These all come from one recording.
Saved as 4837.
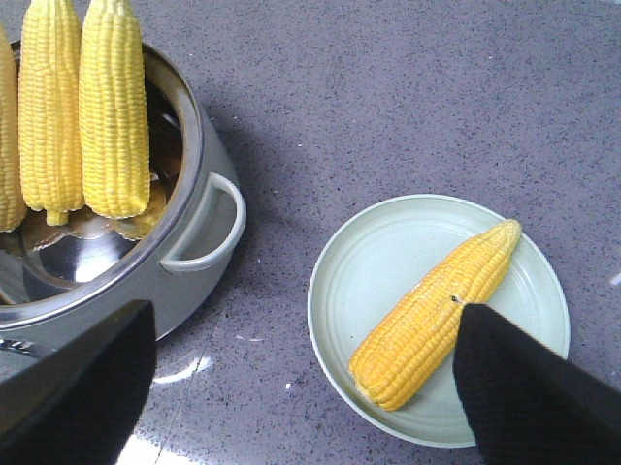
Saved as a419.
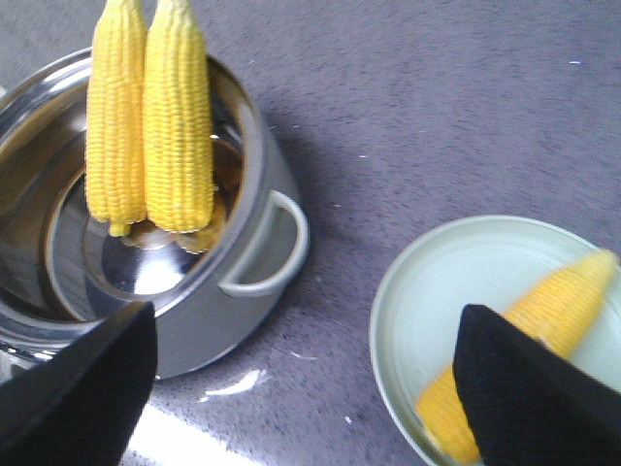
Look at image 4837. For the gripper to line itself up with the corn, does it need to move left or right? right
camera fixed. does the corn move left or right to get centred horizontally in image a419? right
